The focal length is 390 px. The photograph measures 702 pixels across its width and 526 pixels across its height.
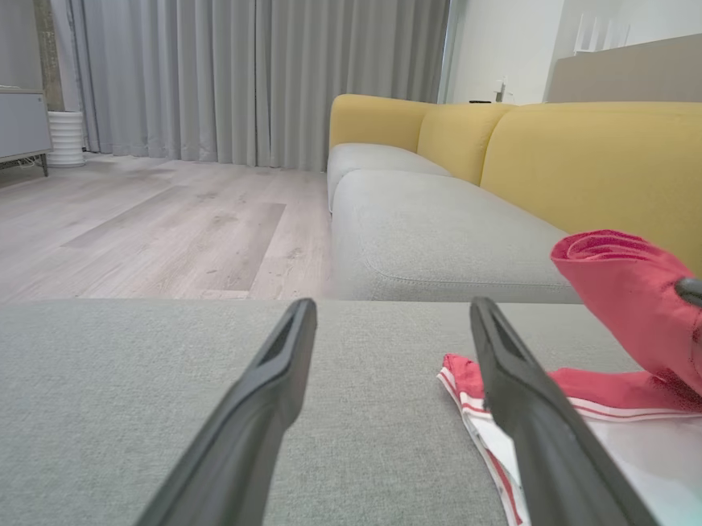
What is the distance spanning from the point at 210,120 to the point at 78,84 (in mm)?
1018

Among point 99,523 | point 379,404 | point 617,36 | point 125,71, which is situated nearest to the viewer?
point 99,523

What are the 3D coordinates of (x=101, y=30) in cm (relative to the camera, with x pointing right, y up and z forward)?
(-192.2, 180.6, 321.2)

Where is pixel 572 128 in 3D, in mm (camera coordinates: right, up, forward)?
(607, 372, 1028)

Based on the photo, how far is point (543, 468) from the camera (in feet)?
0.206

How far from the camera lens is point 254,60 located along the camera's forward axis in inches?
131.34

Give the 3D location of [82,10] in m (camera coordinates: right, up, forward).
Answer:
(-2.040, 1.931, 3.156)

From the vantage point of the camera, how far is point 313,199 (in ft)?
8.380

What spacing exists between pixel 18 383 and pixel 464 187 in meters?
1.274

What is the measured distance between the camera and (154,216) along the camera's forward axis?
76.34 inches

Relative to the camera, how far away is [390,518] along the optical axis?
0.190 m

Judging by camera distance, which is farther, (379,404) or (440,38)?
(440,38)

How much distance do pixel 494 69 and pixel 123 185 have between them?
2.318 metres

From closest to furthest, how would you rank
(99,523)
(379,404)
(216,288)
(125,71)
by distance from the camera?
(99,523) → (379,404) → (216,288) → (125,71)

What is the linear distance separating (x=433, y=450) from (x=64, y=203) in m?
2.347

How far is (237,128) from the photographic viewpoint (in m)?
3.513

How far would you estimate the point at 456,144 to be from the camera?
6.313 feet

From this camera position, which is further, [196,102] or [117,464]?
[196,102]

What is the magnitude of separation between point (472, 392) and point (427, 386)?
40 millimetres

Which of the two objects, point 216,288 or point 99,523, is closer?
point 99,523

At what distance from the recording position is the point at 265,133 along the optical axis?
3.540 meters

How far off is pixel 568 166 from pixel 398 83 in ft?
9.104

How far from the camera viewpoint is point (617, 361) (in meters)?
0.324
